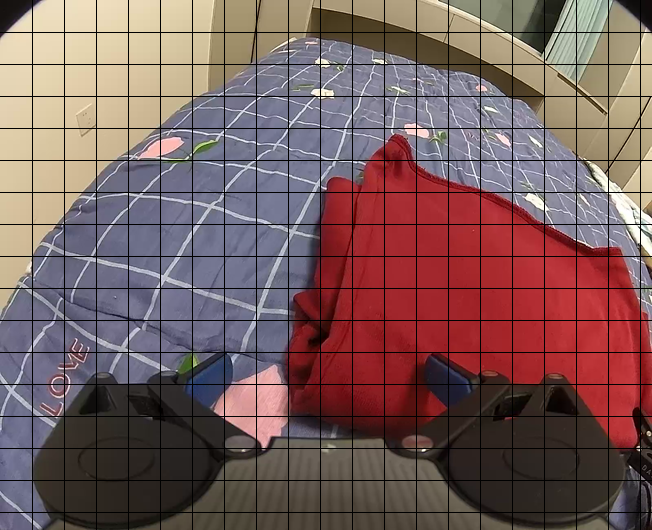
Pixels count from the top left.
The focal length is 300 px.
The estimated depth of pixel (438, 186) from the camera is 0.278 m.
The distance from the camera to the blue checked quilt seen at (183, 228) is 0.198 m.
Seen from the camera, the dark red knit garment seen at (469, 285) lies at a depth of 0.197 m.
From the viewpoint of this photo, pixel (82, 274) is 0.160 m away.
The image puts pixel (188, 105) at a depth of 0.339 m.
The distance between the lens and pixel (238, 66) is 1.303 m.
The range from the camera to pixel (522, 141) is 0.556 m.
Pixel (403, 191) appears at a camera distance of 0.245 m.
